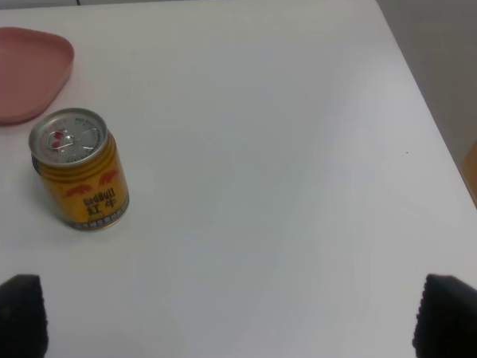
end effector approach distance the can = 9.8 inches
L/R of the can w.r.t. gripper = left
